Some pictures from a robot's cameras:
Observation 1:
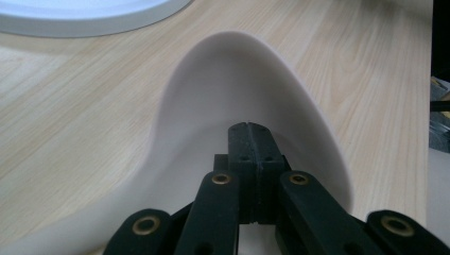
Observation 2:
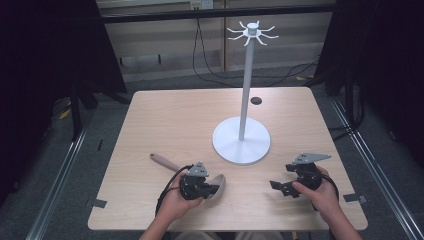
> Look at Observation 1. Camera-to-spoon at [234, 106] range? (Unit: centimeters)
13.4cm
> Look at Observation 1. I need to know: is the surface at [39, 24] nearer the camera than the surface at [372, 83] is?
Yes
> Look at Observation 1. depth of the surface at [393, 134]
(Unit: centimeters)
16.3cm
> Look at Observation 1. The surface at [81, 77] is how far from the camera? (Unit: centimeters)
12.8cm
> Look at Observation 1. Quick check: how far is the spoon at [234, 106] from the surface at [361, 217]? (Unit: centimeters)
8.5cm
